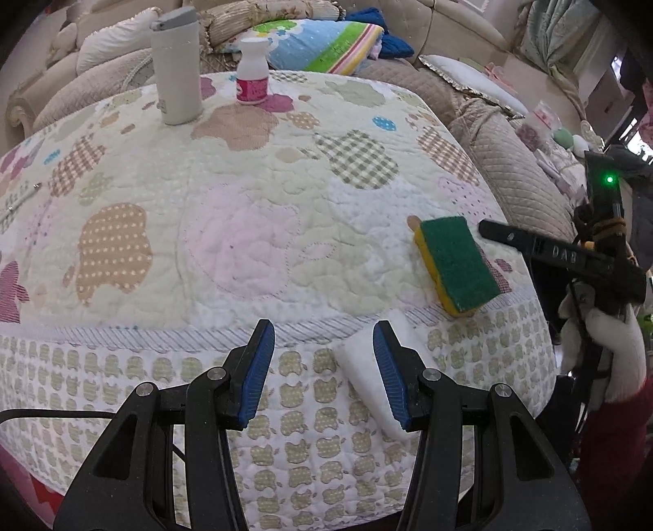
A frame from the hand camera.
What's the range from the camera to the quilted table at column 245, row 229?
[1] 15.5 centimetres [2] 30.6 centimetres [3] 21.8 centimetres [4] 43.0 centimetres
3
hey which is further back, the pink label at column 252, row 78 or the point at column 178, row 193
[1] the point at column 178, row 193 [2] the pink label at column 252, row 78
2
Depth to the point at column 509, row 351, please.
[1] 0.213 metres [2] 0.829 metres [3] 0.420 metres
1
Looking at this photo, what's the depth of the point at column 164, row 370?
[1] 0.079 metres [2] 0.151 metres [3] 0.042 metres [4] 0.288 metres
2
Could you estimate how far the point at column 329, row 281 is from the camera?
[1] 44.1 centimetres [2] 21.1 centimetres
2
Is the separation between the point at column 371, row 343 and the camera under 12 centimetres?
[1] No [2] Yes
1
